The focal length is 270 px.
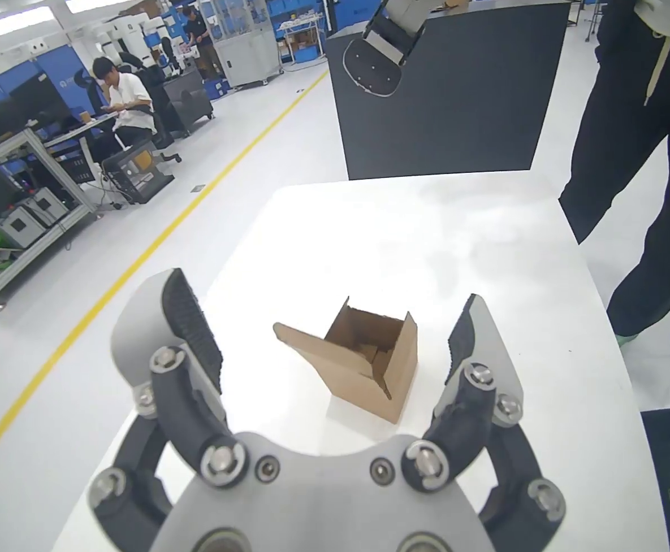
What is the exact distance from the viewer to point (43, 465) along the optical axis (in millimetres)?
940

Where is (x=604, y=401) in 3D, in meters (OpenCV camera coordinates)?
(0.277, 0.128, 0.261)

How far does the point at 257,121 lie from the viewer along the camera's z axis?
11.030 feet

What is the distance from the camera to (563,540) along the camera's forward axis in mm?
198

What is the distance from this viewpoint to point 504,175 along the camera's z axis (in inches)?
21.36

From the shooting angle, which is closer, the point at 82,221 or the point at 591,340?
the point at 591,340

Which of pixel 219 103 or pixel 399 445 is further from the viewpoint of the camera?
pixel 219 103

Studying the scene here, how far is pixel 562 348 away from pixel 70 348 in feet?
6.637

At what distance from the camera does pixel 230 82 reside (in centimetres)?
469.3

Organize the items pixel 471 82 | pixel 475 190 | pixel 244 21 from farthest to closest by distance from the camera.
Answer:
pixel 244 21 → pixel 471 82 → pixel 475 190

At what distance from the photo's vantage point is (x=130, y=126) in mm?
2480

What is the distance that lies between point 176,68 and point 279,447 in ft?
17.975

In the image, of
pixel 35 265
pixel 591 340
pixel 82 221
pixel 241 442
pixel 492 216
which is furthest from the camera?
pixel 82 221

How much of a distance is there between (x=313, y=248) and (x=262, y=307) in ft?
0.489

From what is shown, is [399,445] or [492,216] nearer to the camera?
[399,445]

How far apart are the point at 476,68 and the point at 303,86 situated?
160.68 inches

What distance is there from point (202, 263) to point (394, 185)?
137.8 centimetres

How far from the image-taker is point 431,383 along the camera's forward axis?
31.3 centimetres

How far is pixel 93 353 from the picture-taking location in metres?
1.290

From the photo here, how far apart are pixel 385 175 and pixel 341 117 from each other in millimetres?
304

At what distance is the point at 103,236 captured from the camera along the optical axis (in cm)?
212.6

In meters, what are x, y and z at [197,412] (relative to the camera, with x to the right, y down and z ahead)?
(-0.035, 0.035, 0.066)

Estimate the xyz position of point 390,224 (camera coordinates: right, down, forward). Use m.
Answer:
(0.104, -0.096, 0.513)
